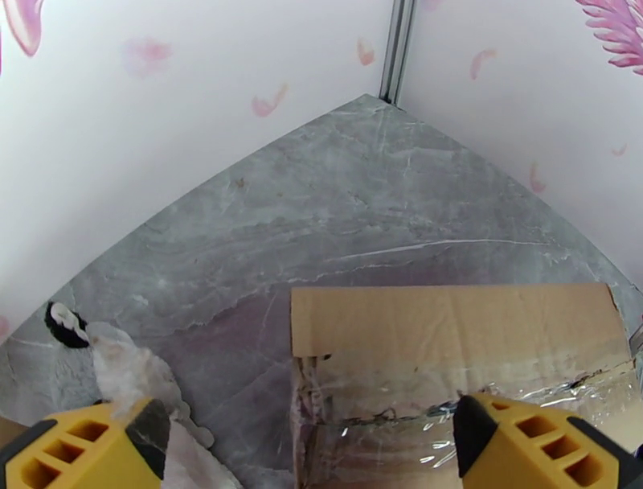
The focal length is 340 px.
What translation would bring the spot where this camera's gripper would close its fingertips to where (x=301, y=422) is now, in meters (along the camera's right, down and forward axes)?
(-0.008, 0.024, 0.040)

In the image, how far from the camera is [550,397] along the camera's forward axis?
0.130 meters

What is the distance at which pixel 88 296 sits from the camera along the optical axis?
0.327 metres

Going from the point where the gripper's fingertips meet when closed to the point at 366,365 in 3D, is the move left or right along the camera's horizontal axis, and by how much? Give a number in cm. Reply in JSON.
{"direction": "right", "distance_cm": 2.1}

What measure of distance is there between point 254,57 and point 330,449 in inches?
16.55

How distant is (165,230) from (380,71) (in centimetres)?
50.4

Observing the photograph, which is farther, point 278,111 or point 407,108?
point 407,108

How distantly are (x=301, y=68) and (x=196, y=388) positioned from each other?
0.439 m

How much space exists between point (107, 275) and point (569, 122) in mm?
730

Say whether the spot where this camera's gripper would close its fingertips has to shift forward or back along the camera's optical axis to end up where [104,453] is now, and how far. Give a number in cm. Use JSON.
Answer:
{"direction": "back", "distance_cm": 3.7}

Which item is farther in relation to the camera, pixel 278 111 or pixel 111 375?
pixel 278 111

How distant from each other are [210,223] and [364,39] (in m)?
0.413

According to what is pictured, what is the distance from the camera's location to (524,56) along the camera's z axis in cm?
40.5

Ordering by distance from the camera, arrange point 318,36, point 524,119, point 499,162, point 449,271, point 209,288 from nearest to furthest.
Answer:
1. point 209,288
2. point 449,271
3. point 318,36
4. point 524,119
5. point 499,162

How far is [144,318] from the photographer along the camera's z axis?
319 mm

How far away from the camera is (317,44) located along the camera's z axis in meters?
0.436

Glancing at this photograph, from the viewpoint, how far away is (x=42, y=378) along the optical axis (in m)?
0.259

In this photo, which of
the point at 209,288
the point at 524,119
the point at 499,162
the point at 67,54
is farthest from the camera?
the point at 499,162

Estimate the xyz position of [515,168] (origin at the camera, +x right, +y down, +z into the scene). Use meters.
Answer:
(0.386, -0.159, 0.545)

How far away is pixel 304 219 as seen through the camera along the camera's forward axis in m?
0.409

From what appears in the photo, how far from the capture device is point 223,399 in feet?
0.916

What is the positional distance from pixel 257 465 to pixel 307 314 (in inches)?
7.17

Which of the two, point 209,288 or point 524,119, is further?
point 524,119

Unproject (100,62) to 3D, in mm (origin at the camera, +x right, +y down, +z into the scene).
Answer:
(-203, -180, 229)

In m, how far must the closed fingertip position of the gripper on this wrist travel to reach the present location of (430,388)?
0.071

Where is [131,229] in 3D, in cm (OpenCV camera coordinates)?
(-23.1, -2.8, 38.3)

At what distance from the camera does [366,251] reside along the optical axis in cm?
38.5
